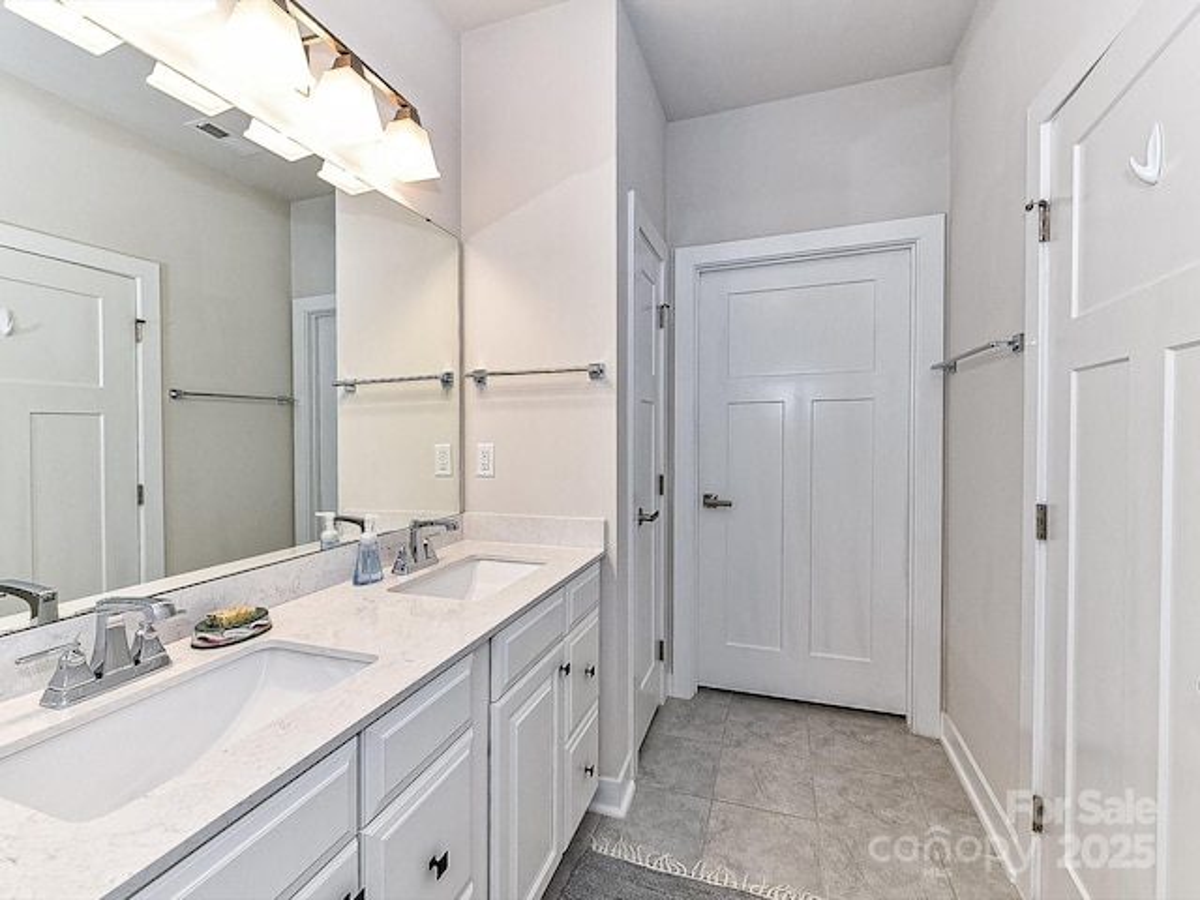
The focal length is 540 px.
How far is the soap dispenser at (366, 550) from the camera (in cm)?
144.0
